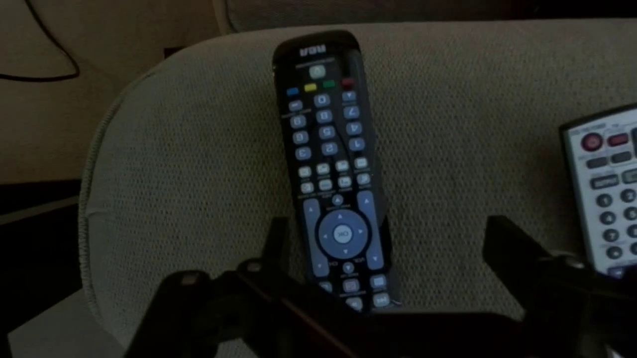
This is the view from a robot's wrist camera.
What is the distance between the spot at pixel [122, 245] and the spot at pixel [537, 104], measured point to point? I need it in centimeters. 27.2
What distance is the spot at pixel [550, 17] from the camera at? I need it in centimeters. 38.0
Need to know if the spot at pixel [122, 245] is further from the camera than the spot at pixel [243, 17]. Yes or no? No
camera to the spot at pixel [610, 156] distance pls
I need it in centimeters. 17.9
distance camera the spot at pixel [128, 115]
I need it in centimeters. 25.5
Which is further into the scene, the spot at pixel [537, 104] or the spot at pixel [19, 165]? spot at pixel [19, 165]
